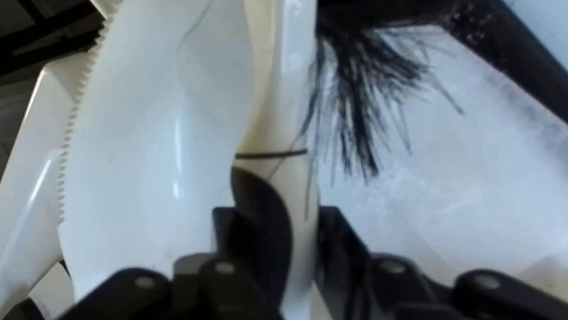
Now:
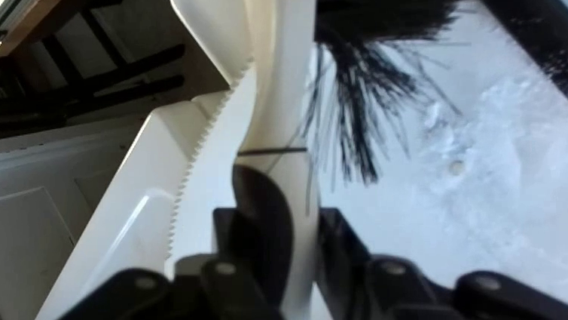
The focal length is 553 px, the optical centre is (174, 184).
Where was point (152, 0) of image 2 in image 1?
out of view
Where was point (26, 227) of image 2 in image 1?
out of view
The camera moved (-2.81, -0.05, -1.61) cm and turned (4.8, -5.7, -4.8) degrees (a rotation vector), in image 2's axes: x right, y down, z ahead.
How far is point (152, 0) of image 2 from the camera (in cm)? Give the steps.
Match in image 1: out of view, so can't triangulate
Depth ≈ 166.1 cm
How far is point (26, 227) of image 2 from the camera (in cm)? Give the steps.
Match in image 1: out of view, so can't triangulate
Depth ≈ 135.7 cm
